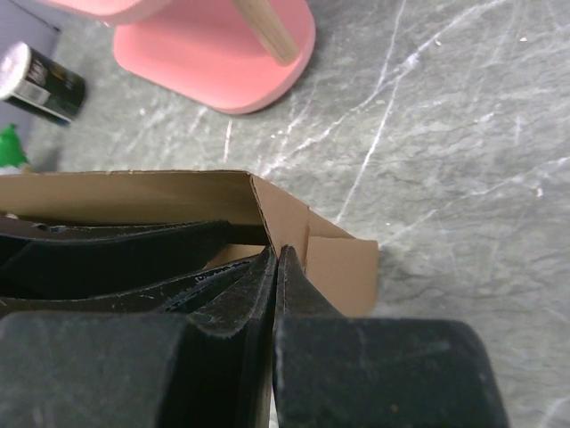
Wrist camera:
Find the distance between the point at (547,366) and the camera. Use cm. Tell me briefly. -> 26 centimeters.
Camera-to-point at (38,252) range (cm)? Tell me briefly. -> The camera is 12 centimeters from the point at (38,252).
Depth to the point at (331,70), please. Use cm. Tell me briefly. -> The point at (331,70) sits about 42 centimeters away.
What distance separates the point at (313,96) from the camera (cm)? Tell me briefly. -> It's roughly 42 centimeters from the lens.
